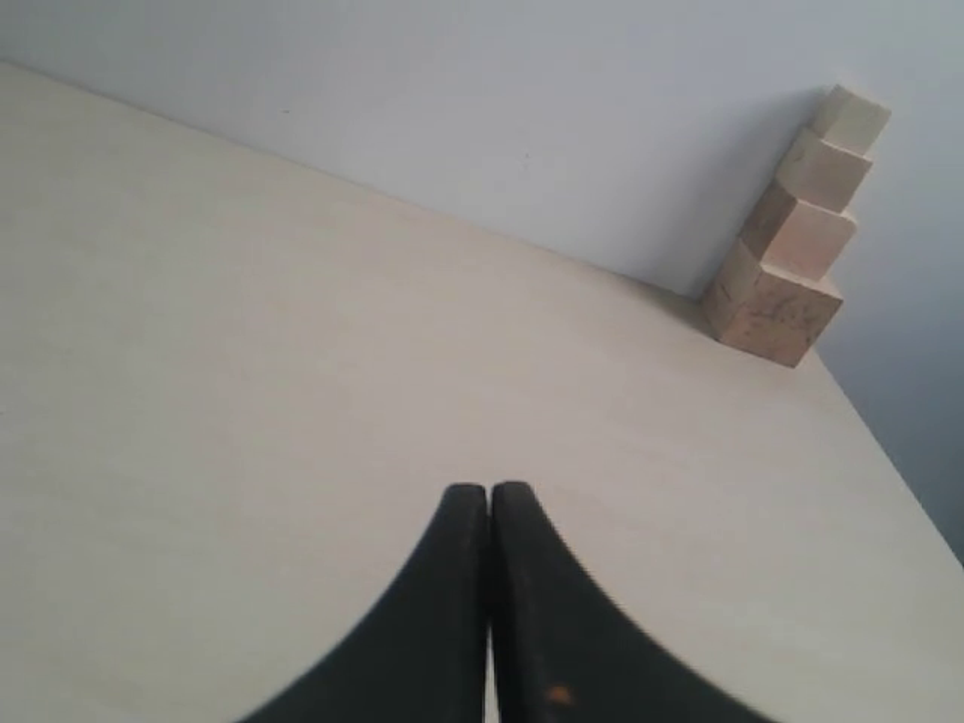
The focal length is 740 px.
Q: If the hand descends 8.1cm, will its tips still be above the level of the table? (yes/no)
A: yes
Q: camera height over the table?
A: about 26.6cm
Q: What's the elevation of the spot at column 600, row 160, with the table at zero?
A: about 9.8cm
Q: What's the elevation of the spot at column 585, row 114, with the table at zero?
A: about 13.0cm
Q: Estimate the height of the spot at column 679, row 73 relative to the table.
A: about 18.8cm
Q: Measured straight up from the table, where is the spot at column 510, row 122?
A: about 10.1cm
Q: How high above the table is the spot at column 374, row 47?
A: about 12.0cm
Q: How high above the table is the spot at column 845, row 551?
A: about 0.0cm
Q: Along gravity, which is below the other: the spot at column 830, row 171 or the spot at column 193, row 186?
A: the spot at column 193, row 186
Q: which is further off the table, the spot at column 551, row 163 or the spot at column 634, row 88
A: the spot at column 634, row 88
